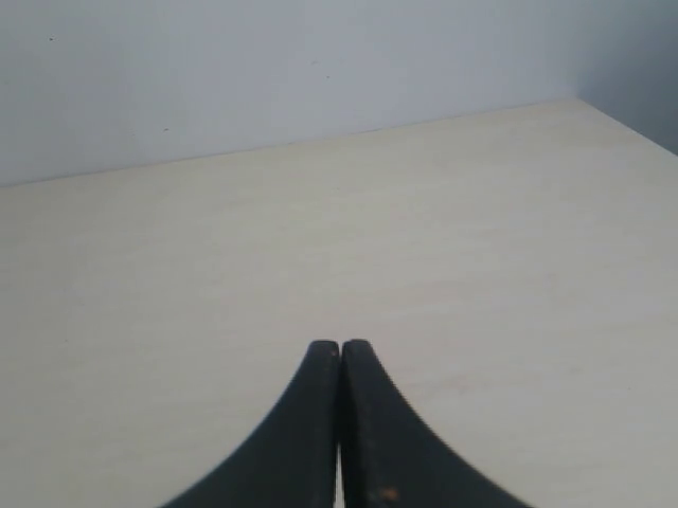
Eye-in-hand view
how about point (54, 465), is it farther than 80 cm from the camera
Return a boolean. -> false
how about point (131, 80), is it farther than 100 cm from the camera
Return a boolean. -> false
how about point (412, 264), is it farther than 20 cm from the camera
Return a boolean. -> true
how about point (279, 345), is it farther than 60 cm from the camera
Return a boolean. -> false
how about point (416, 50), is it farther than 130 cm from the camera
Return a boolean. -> false
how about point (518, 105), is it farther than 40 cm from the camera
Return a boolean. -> true
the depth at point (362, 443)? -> It's about 7.7 cm away.
